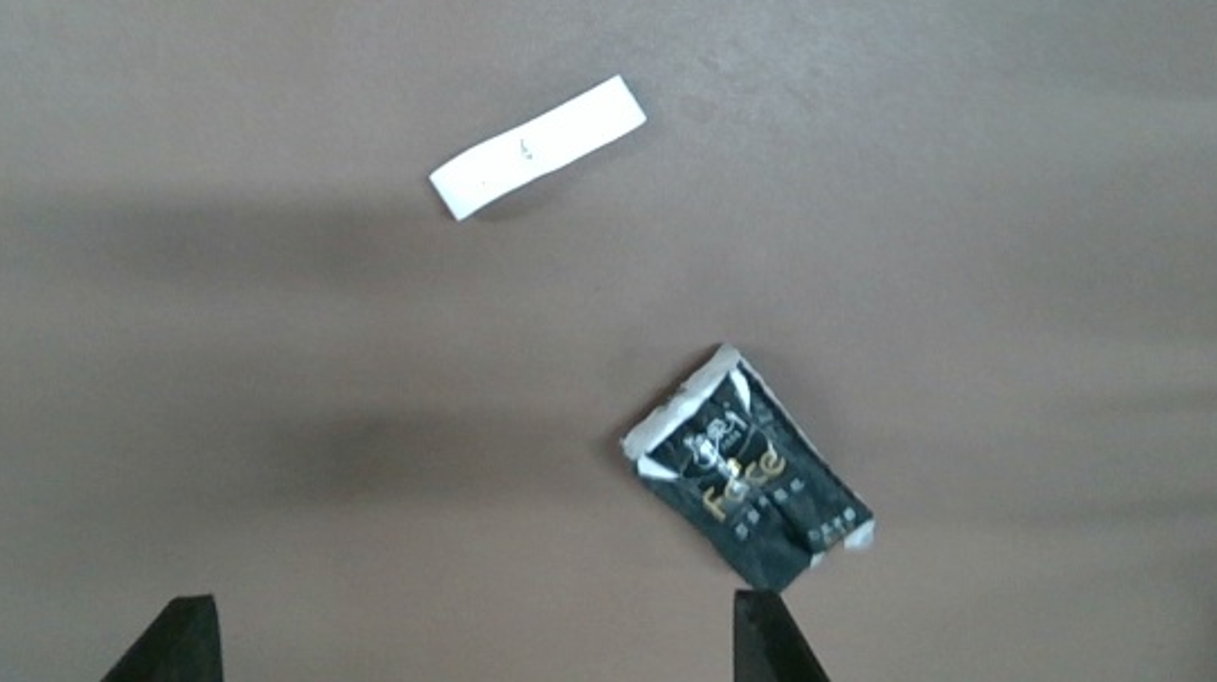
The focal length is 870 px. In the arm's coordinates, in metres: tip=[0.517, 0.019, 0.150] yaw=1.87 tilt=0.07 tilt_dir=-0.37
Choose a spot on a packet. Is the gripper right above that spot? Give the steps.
Packet: at (748, 472)
Where the gripper would land: (518, 387)
Offset right in the image ≈ 0.076 m
Offset up in the image ≈ -0.019 m
Image right, in the arm's axes = (cos(yaw), sin(yaw)) = (cos(1.87), sin(1.87)) = (-0.295, 0.956)
Image up, in the arm's axes = (-sin(yaw), cos(yaw)) = (-0.956, -0.295)
Move = offset right × image right + offset up × image up = 0.076 × (-0.295, 0.956) + (-0.019) × (-0.956, -0.295) = (-0.004, 0.078) m
New position = tip + move = (0.517, 0.019) + (-0.004, 0.078) = (0.513, 0.097) m
Distance to move = √((-0.004)² + 0.078²) = 0.078 m
Lined up (within 0.02 m)? 0.078 ≥ 0.02, so no
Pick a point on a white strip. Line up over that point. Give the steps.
White strip: at (537, 149)
Where the gripper would land: (518, 387)
Offset right in the image ≈ 0.007 m
Offset up in the image ≈ 0.085 m
Image right, in the arm's axes = (cos(yaw), sin(yaw)) = (cos(1.87), sin(1.87)) = (-0.295, 0.956)
Image up, in the arm's axes = (-sin(yaw), cos(yaw)) = (-0.956, -0.295)
Move = offset right × image right + offset up × image up = 0.007 × (-0.295, 0.956) + 0.085 × (-0.956, -0.295) = (-0.083, -0.018) m
New position = tip + move = (0.517, 0.019) + (-0.083, -0.018) = (0.434, 0.001) m
Distance to move = √((-0.083)² + (-0.018)²) = 0.085 m
Lined up already (within 0.02 m)? 0.085 ≥ 0.02, so no
